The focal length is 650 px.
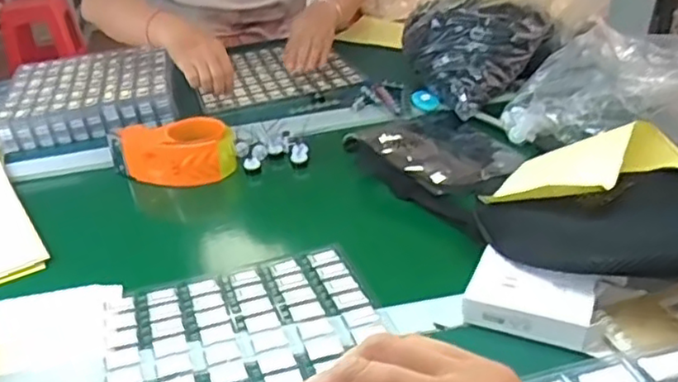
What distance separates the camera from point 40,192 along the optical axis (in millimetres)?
820

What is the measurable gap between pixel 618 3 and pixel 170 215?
70.5 cm

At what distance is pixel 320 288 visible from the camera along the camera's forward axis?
0.626 meters

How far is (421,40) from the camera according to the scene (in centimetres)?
95.6

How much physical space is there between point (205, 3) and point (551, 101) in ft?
2.228

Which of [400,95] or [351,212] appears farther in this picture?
[400,95]

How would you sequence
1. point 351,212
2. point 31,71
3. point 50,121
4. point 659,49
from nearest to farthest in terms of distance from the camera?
point 659,49
point 351,212
point 50,121
point 31,71

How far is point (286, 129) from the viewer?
34.69 inches

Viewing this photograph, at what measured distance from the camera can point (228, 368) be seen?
1.767 feet

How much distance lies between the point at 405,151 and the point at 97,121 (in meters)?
0.450

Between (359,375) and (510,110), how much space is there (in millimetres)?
684

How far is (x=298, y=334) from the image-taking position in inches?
22.48

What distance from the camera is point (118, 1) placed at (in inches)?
43.99

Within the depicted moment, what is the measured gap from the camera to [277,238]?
2.708ft

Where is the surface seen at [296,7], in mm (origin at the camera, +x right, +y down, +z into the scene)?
(-88, -364, 1316)

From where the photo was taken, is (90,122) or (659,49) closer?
(659,49)

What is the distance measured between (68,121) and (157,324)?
464 millimetres

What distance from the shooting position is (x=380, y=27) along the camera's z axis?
4.285 ft

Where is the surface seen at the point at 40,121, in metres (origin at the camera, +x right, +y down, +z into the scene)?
(-0.434, -0.101, 0.917)

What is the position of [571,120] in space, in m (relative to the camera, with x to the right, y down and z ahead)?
(0.280, -0.084, 0.834)

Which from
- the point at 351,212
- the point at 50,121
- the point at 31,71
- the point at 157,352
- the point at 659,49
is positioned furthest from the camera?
the point at 31,71

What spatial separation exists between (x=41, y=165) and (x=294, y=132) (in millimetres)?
352
